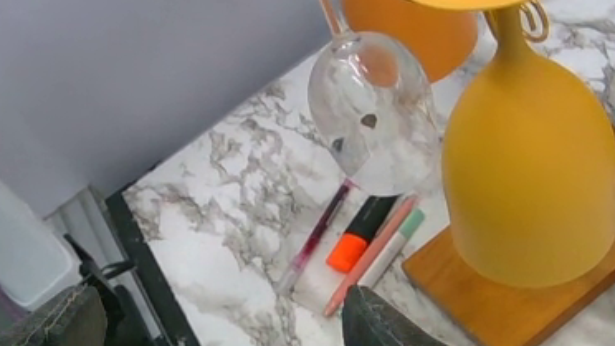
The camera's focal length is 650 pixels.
Question: What's the fingertip-to-target distance if the target is the orange highlighter at 377,245?
Answer: ~0.450 m

